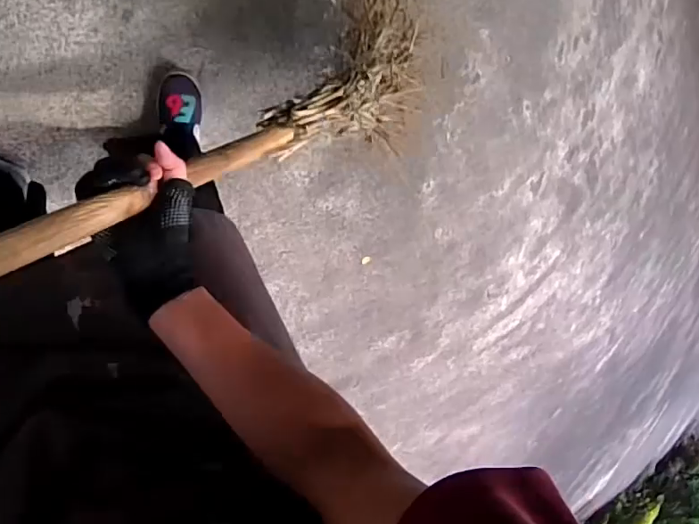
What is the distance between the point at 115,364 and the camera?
1.486 ft

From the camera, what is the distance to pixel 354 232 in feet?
5.172

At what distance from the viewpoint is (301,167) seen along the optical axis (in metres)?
1.363

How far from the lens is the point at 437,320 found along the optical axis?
6.749ft

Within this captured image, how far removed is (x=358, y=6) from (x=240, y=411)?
2.706 ft

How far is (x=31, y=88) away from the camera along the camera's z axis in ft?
2.933

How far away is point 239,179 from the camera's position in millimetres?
1288

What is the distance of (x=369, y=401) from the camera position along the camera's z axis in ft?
6.755

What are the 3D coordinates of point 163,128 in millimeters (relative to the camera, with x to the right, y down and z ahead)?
(-372, -270, 1042)

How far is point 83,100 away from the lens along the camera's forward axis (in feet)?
3.175

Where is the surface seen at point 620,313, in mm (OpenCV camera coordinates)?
(1853, 392, 3359)

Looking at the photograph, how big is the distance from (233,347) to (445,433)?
2.365 meters

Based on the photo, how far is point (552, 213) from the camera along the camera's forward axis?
2197mm

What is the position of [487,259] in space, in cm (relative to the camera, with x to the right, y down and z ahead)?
(52.9, 0.3, 204.5)

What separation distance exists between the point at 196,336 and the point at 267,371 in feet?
0.221
